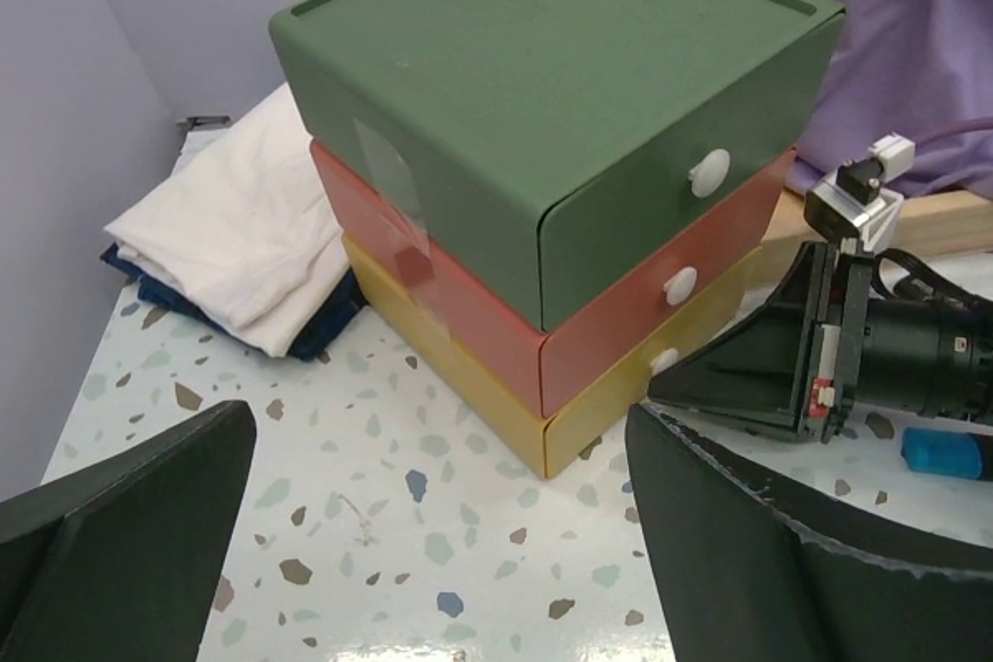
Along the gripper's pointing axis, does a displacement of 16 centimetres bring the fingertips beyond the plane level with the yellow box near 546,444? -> Yes.
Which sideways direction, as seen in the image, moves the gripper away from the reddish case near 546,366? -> Left.
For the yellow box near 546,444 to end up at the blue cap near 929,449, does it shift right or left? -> Right.
